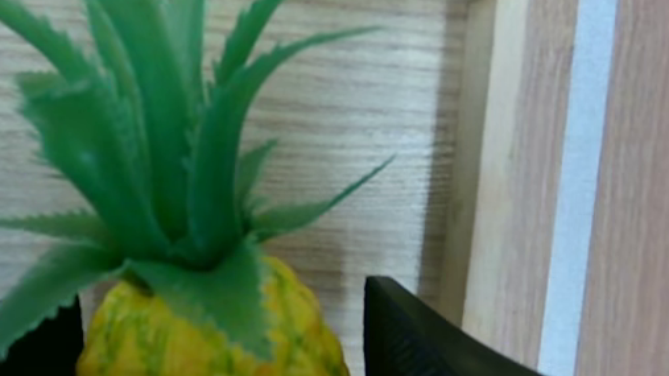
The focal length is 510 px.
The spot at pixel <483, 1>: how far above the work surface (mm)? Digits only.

17

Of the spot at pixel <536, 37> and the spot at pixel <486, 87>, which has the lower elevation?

spot at pixel <536, 37>

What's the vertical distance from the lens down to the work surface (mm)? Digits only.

140

